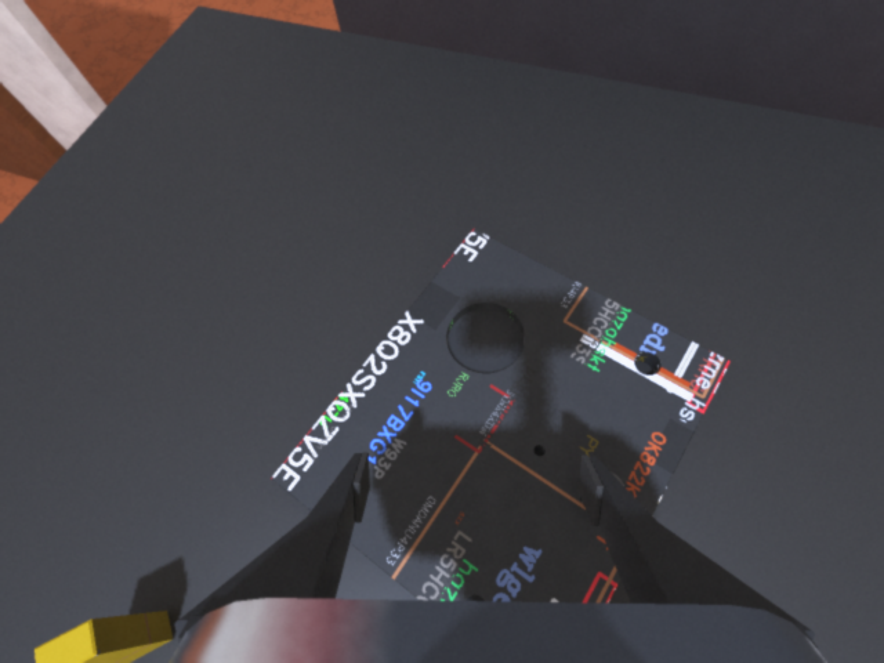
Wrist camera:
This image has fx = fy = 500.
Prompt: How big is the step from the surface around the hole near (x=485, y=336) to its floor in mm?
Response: 8 mm

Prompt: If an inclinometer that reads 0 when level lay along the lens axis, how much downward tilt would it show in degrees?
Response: 64 deg

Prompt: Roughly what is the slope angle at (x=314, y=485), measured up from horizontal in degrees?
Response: 0 deg

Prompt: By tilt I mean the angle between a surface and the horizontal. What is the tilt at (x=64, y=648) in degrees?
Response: 0 deg

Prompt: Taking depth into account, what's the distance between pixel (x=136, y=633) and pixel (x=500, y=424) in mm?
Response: 183 mm

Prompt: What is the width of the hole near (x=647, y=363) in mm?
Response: 14 mm

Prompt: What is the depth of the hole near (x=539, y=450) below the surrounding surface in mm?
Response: 11 mm

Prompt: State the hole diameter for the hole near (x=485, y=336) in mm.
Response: 43 mm

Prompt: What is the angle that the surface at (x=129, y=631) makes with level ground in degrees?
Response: 90 deg

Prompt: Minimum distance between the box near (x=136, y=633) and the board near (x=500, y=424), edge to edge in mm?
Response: 75 mm

